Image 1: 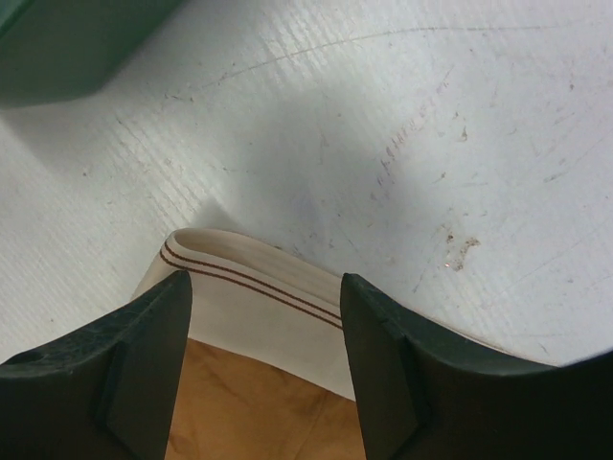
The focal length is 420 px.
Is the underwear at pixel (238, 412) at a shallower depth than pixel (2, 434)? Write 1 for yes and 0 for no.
0
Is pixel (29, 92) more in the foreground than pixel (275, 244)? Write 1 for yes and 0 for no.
1
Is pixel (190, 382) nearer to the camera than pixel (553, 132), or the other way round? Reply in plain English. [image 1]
I'd say pixel (553, 132).
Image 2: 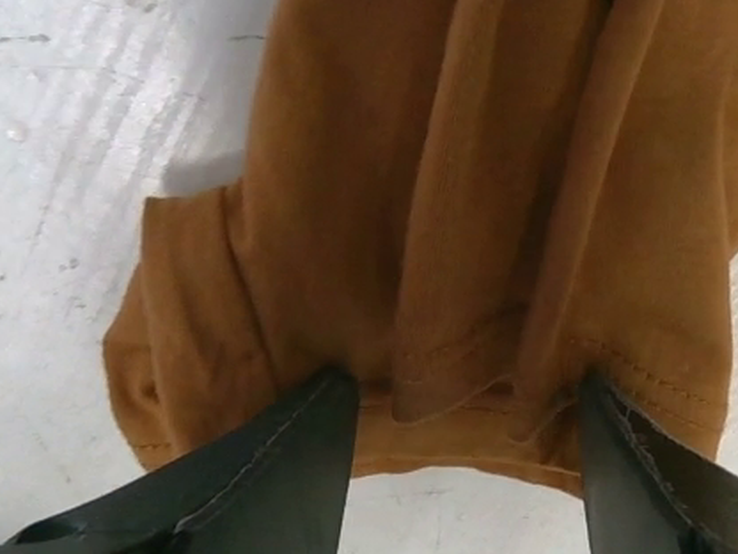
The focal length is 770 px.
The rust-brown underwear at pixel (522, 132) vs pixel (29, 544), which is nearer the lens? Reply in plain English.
pixel (29, 544)
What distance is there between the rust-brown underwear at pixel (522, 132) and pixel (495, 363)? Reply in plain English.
Around 4.1 cm, point to point.
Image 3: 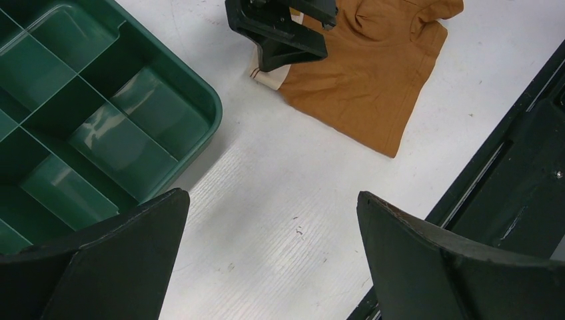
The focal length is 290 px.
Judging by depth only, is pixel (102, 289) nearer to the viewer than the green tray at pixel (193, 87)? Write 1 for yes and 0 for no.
1
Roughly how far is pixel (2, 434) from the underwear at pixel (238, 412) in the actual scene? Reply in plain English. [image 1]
roughly 15.8 cm
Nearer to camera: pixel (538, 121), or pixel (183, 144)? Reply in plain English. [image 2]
Looks like pixel (538, 121).
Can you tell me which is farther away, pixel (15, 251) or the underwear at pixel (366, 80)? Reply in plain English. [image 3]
The underwear at pixel (366, 80) is the farther one.
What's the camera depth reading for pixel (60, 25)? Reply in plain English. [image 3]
It's about 30.1 cm away.
